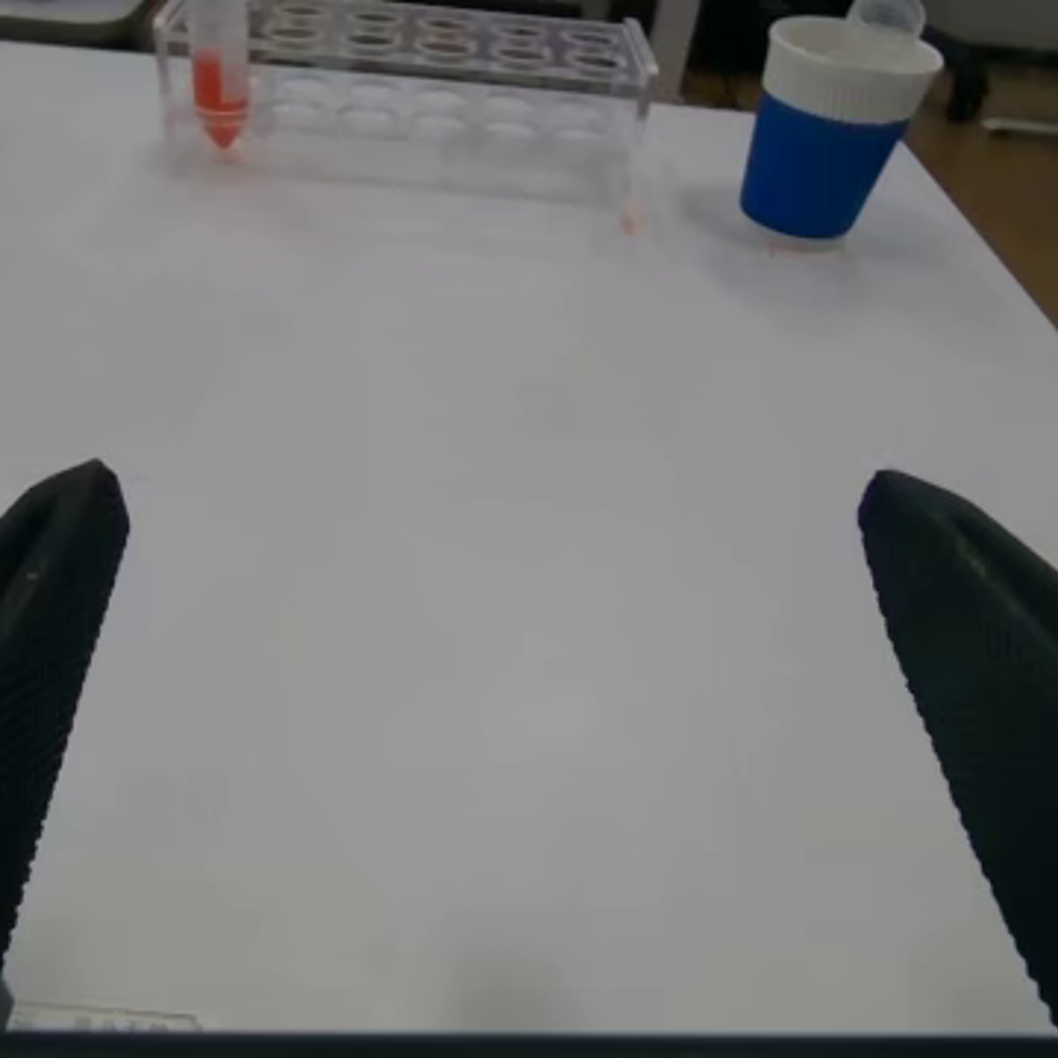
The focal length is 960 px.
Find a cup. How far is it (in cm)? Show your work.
Pixel: (844, 89)
Edges: (758, 113), (892, 148)
Size in pixels = sqrt((892 - 758)^2 + (148 - 113)^2) = 138 px
Physical size ≈ 6.3 cm
Depth = focal length * physical size / size in pixels = 960 * 6.3 / 138 = 43.8 cm
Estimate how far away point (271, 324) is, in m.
0.399
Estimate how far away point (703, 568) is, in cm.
31.6
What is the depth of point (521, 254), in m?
0.460
